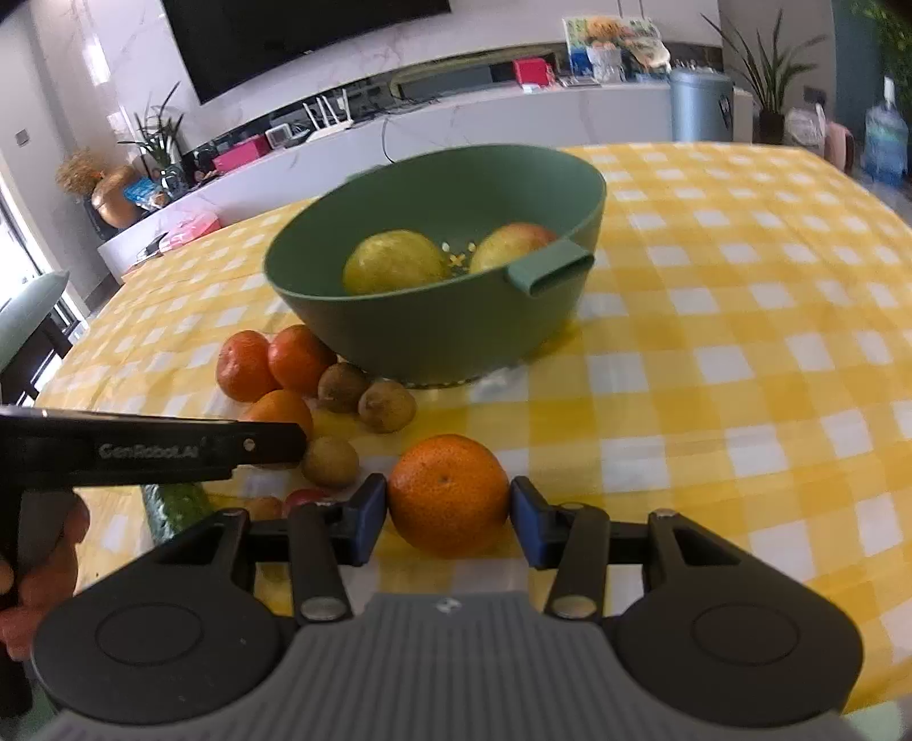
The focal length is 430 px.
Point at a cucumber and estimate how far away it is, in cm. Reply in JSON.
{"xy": [175, 508], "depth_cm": 17.4}
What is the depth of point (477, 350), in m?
0.195
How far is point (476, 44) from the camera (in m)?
1.349
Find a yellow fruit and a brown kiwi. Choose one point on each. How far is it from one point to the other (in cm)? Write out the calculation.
Yellow fruit: at (400, 258), depth: about 24.1 cm
Brown kiwi: at (340, 387), depth: about 22.6 cm
Offset across the image: about 8.1 cm
Depth offset = 24.1 - 22.6 = 1.5 cm
Total distance = sqrt(offset across the image^2 + depth offset^2) = sqrt(8.1^2 + 1.5^2) = 8.2 cm
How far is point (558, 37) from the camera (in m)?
1.284
